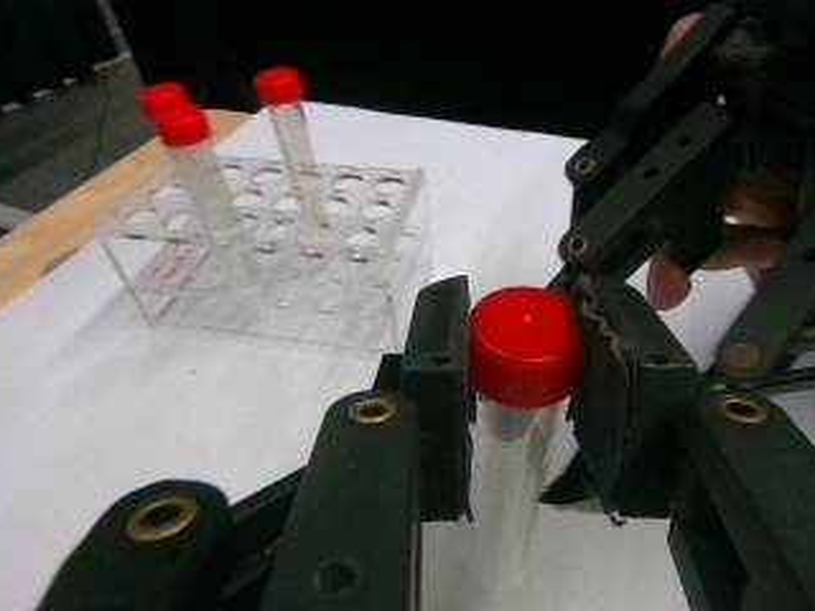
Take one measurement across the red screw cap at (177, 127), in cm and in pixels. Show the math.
True span ≈ 1.9 cm
Edge pixels: (161, 133), (205, 118)
Span in pixels = √((205 - 161)² + (133 - 118)²) = 46 px
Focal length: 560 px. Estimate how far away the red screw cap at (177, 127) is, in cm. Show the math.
Depth = focal length × true span / span in pixels = 560 × 1.9 / 46 = 23.1 cm
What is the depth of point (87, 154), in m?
1.715
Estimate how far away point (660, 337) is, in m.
0.080
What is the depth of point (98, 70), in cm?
216.6
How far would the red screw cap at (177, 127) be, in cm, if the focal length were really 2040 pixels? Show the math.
Depth = focal length × true span / span in pixels = 2040 × 1.9 / 46 = 84.3 cm
